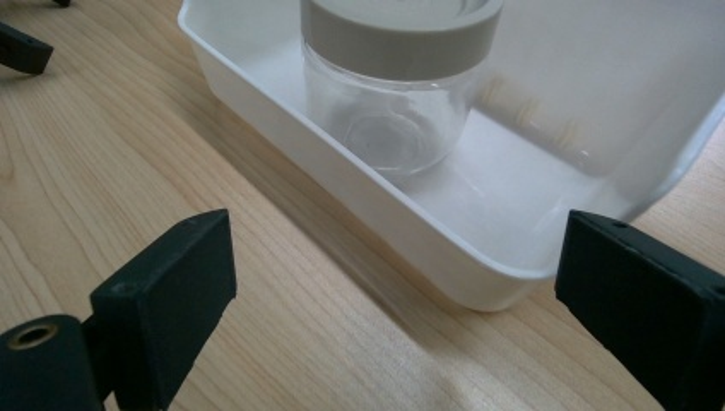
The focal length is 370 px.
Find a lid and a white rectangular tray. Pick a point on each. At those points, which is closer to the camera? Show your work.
Lid: at (411, 40), depth ≈ 12.0 cm
White rectangular tray: at (597, 115), depth ≈ 19.5 cm
Depths: 12.0 < 19.5
Answer: lid
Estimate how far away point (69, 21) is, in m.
0.282
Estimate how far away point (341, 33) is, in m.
0.125
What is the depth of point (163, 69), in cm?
25.0
